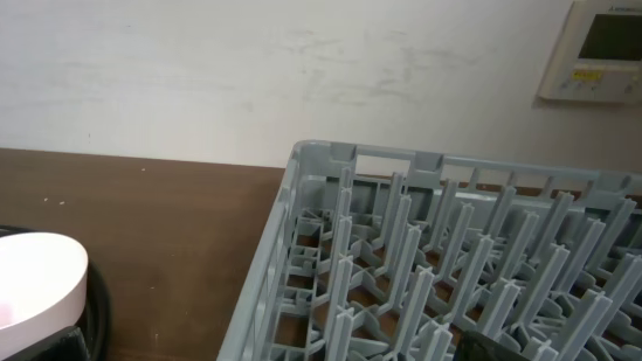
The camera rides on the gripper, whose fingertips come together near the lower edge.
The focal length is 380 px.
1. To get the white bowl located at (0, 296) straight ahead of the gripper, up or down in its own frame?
down
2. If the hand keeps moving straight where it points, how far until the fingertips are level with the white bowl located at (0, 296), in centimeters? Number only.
19.6
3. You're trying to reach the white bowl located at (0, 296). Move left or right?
left
